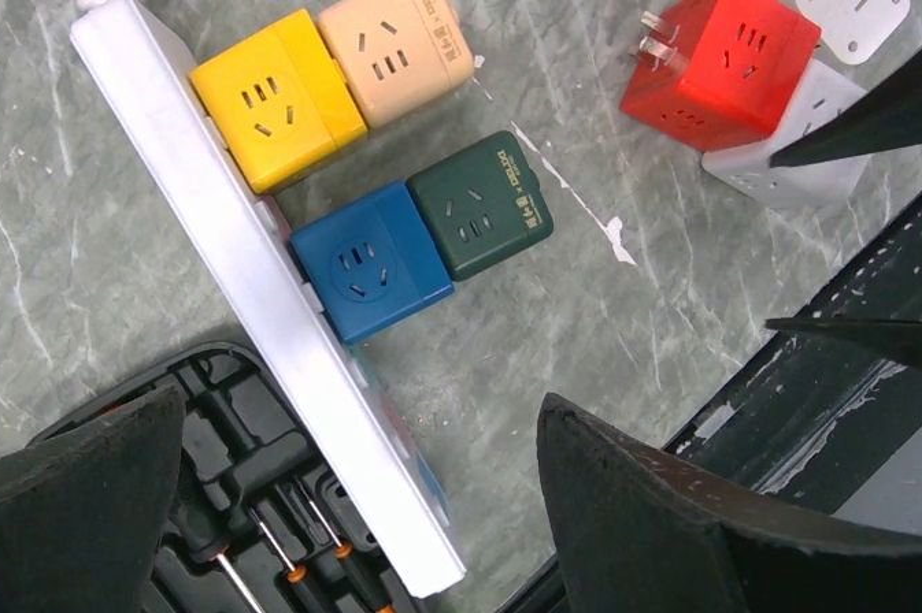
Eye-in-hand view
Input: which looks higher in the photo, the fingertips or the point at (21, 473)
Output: the fingertips
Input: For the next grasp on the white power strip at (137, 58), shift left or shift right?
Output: left
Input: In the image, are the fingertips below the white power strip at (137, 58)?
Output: yes
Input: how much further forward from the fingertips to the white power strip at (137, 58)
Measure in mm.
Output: 152
